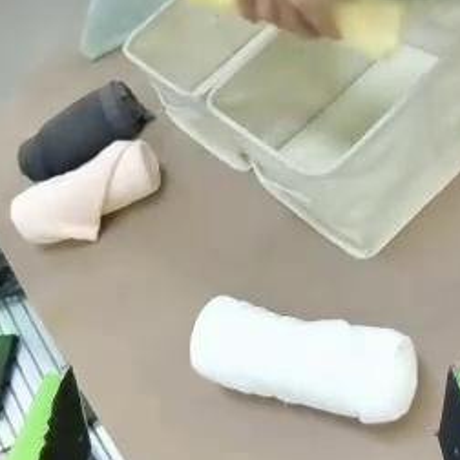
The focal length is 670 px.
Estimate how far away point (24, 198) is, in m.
0.892
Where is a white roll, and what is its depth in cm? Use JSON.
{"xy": [340, 367], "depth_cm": 55.3}
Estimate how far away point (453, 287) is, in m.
0.629
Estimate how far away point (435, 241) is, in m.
0.667
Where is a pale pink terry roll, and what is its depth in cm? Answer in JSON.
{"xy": [59, 209], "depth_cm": 86.4}
